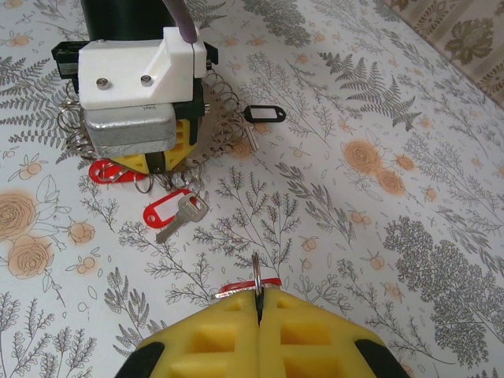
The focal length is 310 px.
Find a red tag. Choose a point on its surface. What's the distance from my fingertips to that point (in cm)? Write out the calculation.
Where the fingertips would meet: pixel (258, 305), depth ≈ 9.3 cm
Red tag: pixel (160, 213), depth ≈ 26.7 cm
Ahead = object depth - fingertip depth = 26.7 - 9.3 = 17.4 cm
Right of the fingertips ≈ -8.3 cm
Down from the fingertips ≈ -1.5 cm
Total distance = √(ahead² + right² + down²) = √(17.4² + (-8.3)² + (-1.5)²) = 19.3 cm
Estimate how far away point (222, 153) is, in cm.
30.9
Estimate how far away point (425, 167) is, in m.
0.364
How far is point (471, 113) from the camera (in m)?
0.432
